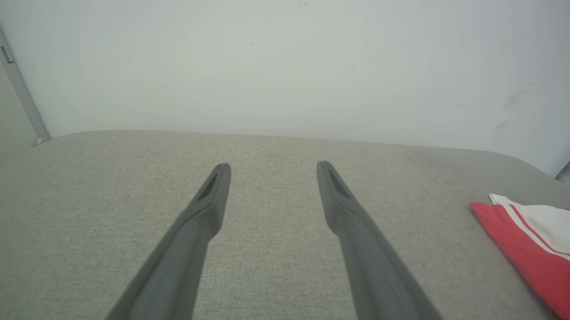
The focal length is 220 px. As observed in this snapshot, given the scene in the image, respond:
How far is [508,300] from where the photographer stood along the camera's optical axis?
204 millimetres

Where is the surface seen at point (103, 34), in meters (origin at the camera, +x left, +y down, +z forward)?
(0.398, -0.263, 0.464)

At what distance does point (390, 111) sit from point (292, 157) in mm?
410

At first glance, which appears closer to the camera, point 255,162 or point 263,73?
point 255,162

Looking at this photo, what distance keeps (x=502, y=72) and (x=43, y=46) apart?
1.188m

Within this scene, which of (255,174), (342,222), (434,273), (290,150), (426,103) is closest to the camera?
(342,222)

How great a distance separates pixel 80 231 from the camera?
21.5cm

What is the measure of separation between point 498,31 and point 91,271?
0.926 metres

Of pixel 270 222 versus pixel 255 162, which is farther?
pixel 255 162

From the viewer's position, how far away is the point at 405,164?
40.4 cm

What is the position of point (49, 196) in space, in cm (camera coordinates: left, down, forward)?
(28.3, 5.2, 25.1)

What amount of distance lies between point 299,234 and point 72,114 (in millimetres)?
673

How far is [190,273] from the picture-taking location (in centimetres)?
6.3

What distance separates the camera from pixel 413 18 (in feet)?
1.674

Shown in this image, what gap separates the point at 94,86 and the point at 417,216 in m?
0.724

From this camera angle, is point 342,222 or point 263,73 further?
point 263,73

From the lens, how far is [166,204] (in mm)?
257

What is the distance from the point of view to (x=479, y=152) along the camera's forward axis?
526 mm

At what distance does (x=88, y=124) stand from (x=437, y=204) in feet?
2.612

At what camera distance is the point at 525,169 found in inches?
18.84

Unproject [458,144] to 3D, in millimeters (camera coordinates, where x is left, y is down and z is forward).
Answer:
(-590, -31, 726)

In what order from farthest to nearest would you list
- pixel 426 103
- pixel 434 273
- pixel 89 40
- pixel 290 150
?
pixel 426 103, pixel 89 40, pixel 290 150, pixel 434 273

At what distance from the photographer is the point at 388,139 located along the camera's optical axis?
2.238 ft
